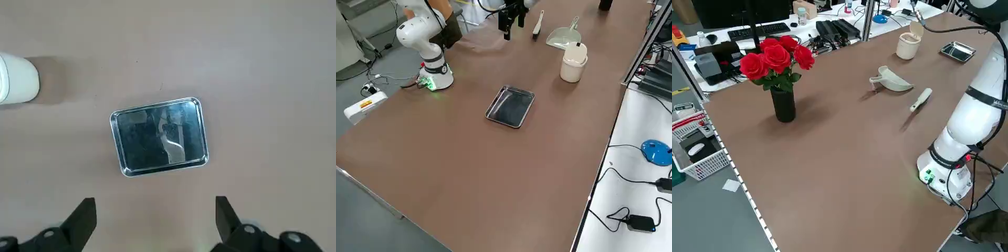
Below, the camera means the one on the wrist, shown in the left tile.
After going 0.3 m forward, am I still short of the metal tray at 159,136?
Yes

